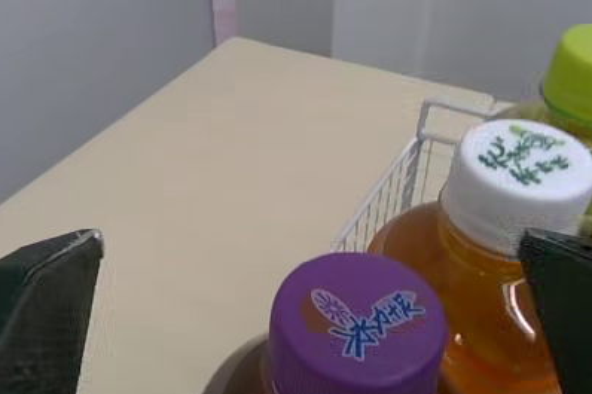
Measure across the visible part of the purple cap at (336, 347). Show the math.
True size ≈ 2.8 cm
Edge pixels: (268, 340), (443, 360)
Size in pixels = √((443 - 268)² + (360 - 340)²) = 176 px
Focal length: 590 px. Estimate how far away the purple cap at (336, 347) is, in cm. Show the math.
Depth = focal length × true size / size in pixels = 590 × 2.8 / 176 = 9.4 cm
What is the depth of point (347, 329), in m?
0.092
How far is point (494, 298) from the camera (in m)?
0.136
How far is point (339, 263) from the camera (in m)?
0.100
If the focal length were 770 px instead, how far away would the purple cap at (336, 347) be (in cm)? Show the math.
Depth = focal length × true size / size in pixels = 770 × 2.8 / 176 = 12.2 cm
